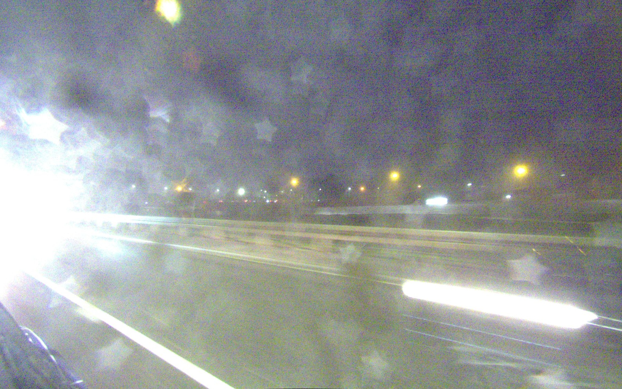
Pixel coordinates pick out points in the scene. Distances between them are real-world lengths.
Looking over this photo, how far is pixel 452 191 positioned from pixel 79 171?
5214cm

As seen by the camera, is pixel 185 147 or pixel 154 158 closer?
pixel 185 147

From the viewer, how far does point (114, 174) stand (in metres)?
54.5

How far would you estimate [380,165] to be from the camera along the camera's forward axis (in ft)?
43.3

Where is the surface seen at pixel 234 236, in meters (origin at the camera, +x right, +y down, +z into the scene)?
(-2.62, 1.52, 11.75)

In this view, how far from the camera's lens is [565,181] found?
10326 millimetres

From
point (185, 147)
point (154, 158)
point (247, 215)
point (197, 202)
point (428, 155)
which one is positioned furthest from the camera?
point (154, 158)

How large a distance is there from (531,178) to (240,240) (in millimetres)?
10022

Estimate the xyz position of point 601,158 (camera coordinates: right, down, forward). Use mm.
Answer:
(9004, -1035, 9842)

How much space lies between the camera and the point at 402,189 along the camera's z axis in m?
13.4

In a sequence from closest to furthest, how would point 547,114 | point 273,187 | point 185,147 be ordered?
point 185,147 → point 547,114 → point 273,187

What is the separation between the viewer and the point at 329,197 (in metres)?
13.6

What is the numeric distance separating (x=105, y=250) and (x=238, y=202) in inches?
276

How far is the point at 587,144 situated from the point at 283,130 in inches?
465

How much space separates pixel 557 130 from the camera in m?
10.8

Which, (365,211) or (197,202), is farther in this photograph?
(197,202)

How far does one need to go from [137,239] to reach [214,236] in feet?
8.76

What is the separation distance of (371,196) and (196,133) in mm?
10933

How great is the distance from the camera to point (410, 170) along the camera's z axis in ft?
41.1

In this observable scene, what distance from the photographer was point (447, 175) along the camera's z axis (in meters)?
12.7

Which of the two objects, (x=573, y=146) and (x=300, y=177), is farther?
(x=300, y=177)

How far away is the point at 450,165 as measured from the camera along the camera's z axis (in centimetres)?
1181

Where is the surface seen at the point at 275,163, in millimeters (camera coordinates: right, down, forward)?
(-2125, -1973, 22070)
